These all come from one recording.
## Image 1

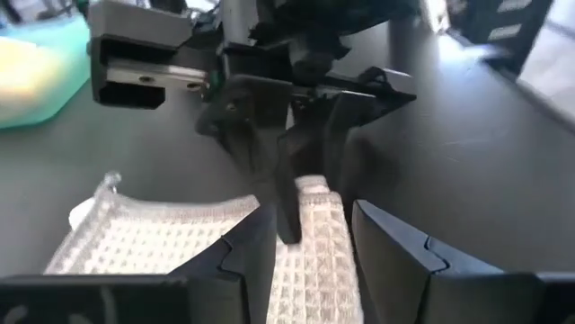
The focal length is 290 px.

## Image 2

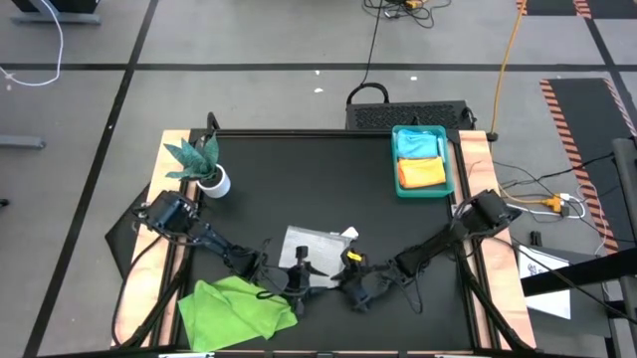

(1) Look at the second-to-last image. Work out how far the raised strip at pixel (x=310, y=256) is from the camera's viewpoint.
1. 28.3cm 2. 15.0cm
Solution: 2
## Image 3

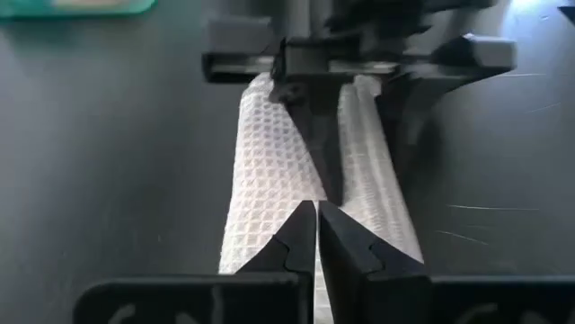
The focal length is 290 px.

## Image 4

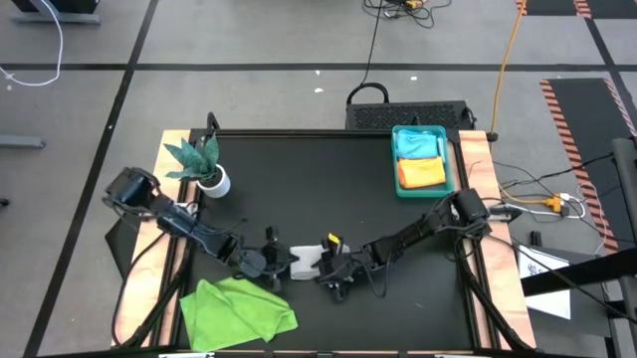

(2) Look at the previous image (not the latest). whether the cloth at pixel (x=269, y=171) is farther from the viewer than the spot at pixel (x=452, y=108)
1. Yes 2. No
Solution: 2
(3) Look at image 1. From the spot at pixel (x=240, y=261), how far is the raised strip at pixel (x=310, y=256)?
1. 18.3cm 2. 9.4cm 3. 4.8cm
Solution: 2
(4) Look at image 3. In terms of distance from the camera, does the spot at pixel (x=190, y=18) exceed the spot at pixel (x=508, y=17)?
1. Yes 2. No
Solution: 1
